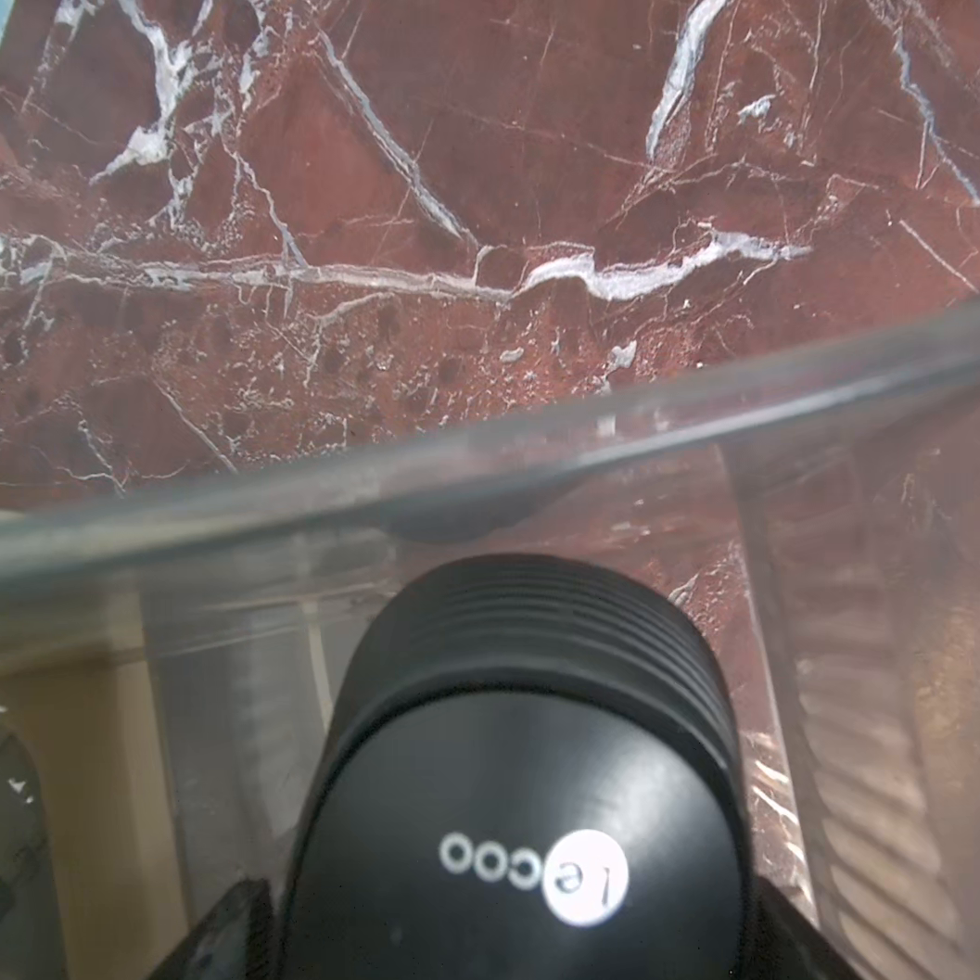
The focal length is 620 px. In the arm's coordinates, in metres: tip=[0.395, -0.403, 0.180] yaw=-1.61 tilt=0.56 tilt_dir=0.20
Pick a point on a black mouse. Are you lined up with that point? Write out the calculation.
Black mouse: pixel (524, 732)
Spot straight below the gripper: (497, 904)
Offset right in the image ≈ 0.007 m
Offset up in the image ≈ 0.028 m
Image right, in the arm's axes = (cos(yaw), sin(yaw)) = (cos(-1.61), sin(-1.61)) = (-0.039, -0.999)
Image up, in the arm's axes = (-sin(yaw), cos(yaw)) = (0.999, -0.039)
Move = offset right * image right + offset up * image up = 0.007 * (-0.039, -0.999) + 0.028 * (0.999, -0.039) = (0.028, -0.008) m
Target = tip + move = (0.395, -0.403) + (0.028, -0.008) = (0.423, -0.411) m
Length of the move = sqrt(0.028^2 + (-0.008)^2) = 0.029 m
Lined up (within 0.02 m)? 0.029 >= 0.02, so no
